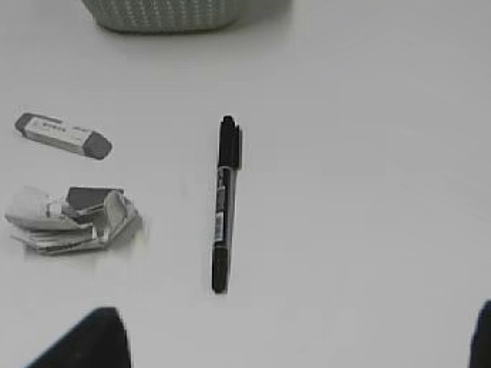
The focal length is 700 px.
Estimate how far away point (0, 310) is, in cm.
39.1
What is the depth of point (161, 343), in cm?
38.1
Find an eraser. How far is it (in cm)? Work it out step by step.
Pixel: (44, 130)
Edges: (18, 120), (110, 150)
Apparent size = sqrt((110 - 18)^2 + (150 - 120)^2) = 97 px
Real size: about 6.6 cm
Depth = focal length * real size / apparent size = 700 * 6.6 / 97 = 47.6 cm
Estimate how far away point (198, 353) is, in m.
0.377
